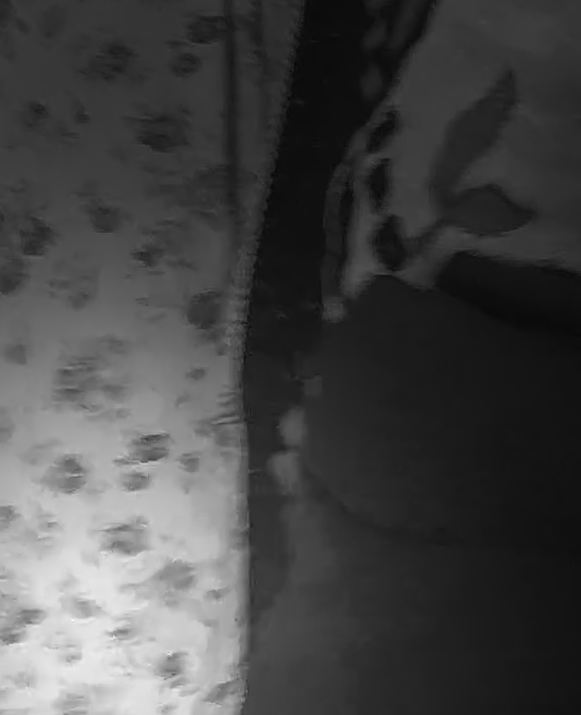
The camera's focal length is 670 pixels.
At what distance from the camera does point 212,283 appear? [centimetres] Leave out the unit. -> 42.1
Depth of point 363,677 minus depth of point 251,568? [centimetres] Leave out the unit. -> -24.7
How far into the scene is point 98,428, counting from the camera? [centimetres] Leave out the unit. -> 42.6
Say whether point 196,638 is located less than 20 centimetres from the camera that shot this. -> No.
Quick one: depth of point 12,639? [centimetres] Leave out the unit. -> 45.6
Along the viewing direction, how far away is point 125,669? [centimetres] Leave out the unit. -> 46.1
